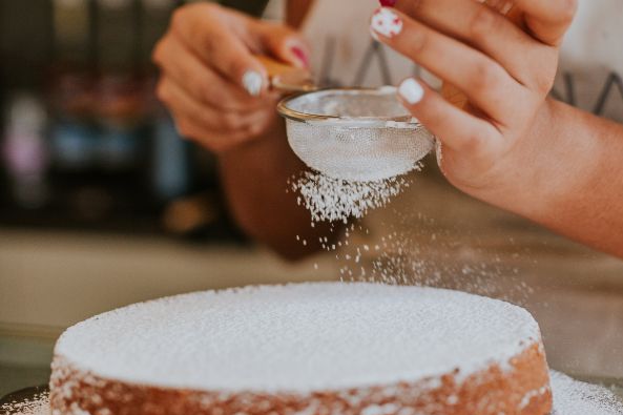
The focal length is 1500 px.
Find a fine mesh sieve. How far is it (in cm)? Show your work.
Location: (354, 132)
Edge pixels: (278, 111), (432, 147)
Apparent size = sqrt((432 - 278)**2 + (147 - 111)**2) = 158 px
Real size ~ 7.8 cm
Depth = focal length * real size / apparent size = 1500 * 7.8 / 158 = 74.1 cm
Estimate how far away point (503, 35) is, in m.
0.623
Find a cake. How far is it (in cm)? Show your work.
Location: (298, 379)
Edge pixels: (50, 392), (546, 371)
Apparent size = sqrt((546 - 50)**2 + (392 - 371)**2) = 496 px
Real size ~ 20.5 cm
Depth = focal length * real size / apparent size = 1500 * 20.5 / 496 = 62.0 cm
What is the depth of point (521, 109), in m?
0.642
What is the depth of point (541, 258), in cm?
93.8
